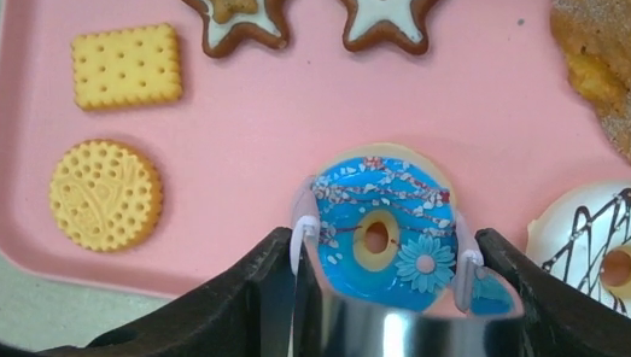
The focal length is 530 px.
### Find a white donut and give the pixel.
(625, 256)

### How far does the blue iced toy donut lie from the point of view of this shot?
6.8 inches.

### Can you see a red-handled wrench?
No.

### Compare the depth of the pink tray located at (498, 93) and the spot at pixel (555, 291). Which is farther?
The pink tray located at (498, 93).

